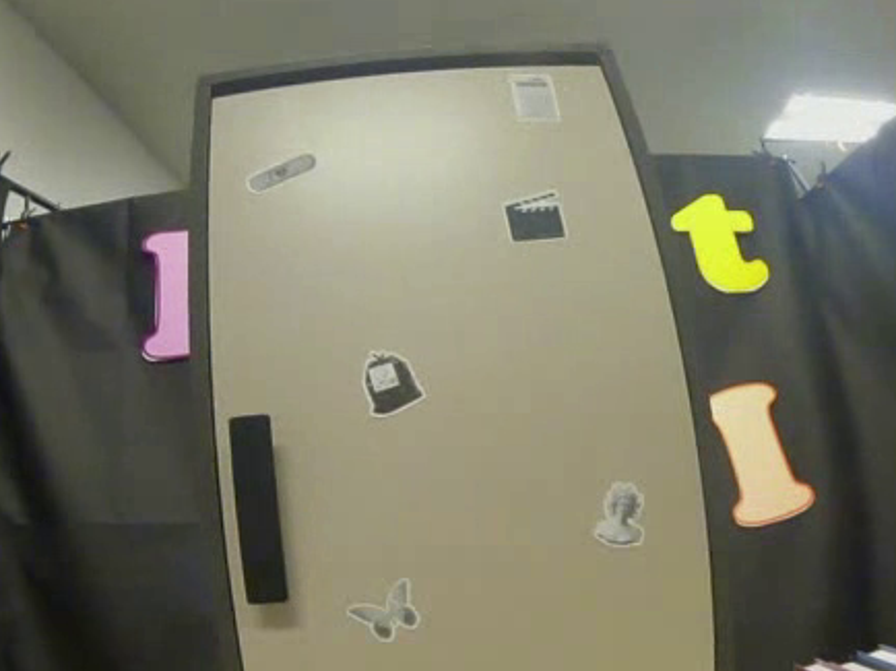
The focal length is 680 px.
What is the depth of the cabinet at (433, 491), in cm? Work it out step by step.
Physical size ≈ 34.8 cm
Edges: (223, 513), (699, 464)
Apparent size = √((699 − 223)² + (513 − 464)²) = 479 px
Depth = focal length × physical size / apparent size = 680 × 34.8 / 479 = 49.4 cm
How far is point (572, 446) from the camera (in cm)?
47.5
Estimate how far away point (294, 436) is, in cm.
48.0
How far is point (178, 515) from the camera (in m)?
1.177
